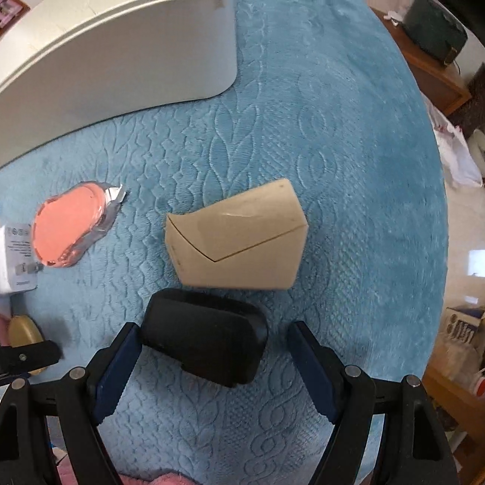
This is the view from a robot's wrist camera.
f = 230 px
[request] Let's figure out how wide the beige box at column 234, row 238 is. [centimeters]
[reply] 4.0 centimeters
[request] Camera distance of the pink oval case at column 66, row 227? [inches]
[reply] 4.7 inches
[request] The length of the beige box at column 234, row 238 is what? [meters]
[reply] 0.059 meters
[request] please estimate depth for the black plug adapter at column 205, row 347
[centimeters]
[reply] 10.0 centimeters
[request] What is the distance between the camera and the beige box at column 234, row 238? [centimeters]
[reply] 9.3 centimeters
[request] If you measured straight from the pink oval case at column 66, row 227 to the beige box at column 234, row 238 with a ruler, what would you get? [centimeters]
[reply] 10.2 centimeters
